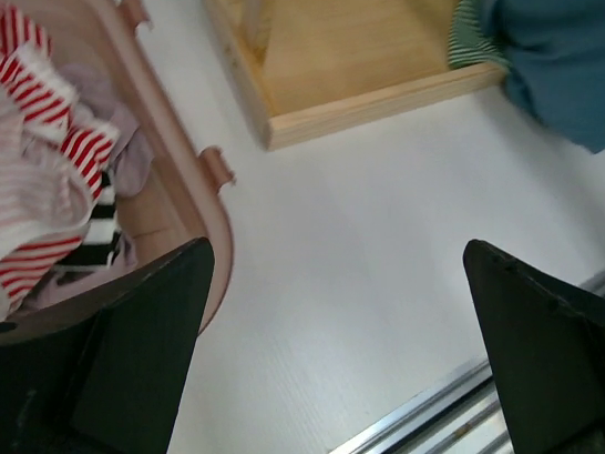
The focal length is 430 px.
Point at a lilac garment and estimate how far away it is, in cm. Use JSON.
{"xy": [132, 154], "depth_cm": 42.0}
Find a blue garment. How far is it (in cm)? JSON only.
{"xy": [593, 1], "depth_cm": 50.6}
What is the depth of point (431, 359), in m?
0.471
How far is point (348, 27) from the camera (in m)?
0.629
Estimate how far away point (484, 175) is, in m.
0.596
